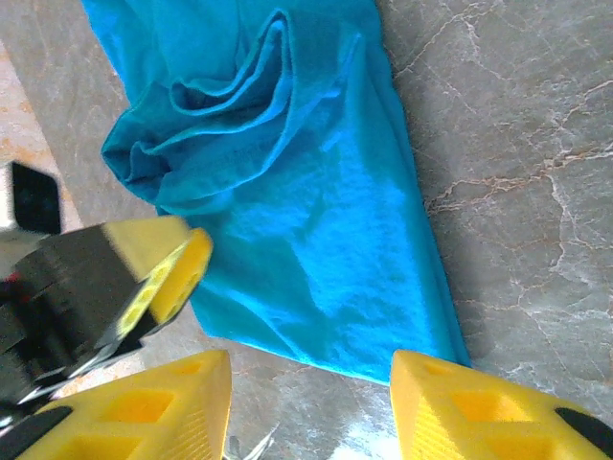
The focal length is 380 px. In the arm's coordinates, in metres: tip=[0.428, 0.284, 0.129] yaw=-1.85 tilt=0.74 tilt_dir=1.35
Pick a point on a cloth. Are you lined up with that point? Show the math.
Cloth: pixel (261, 131)
Where the gripper would land if it went straight down: (473, 225)
Offset right in the picture ~ -0.098 m
Offset up in the picture ~ 0.029 m
Picture right, in the arm's axes = (cos(yaw), sin(yaw)) = (cos(-1.85), sin(-1.85)) = (-0.276, -0.961)
Picture up, in the arm's axes = (-sin(yaw), cos(yaw)) = (0.961, -0.276)
Move = offset right * picture right + offset up * picture up = -0.098 * (-0.276, -0.961) + 0.029 * (0.961, -0.276) = (0.055, 0.086) m
New position = tip + move = (0.428, 0.284) + (0.055, 0.086) = (0.483, 0.370) m
Length of the move = sqrt(0.055**2 + 0.086**2) = 0.102 m
Lined up (within 0.02 m)? 0.102 >= 0.02, so no
